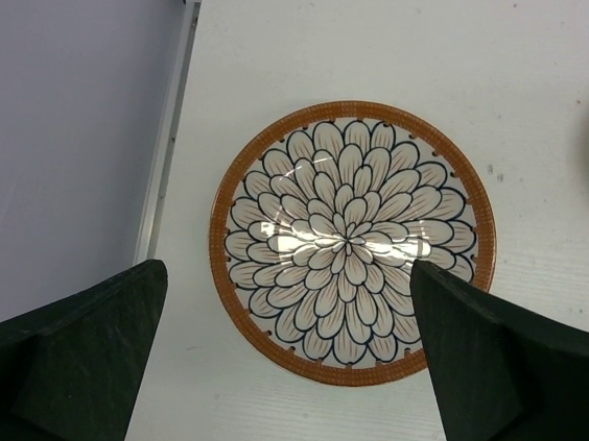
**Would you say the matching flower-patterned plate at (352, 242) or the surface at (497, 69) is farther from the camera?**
The surface at (497, 69)

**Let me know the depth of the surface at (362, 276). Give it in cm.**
30.6 cm

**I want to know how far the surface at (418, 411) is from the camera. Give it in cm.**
33.0 cm

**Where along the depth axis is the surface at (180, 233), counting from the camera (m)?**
0.385 m

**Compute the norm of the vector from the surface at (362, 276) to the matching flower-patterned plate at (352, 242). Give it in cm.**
2.7 cm

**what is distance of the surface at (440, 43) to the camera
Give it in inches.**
14.8 in

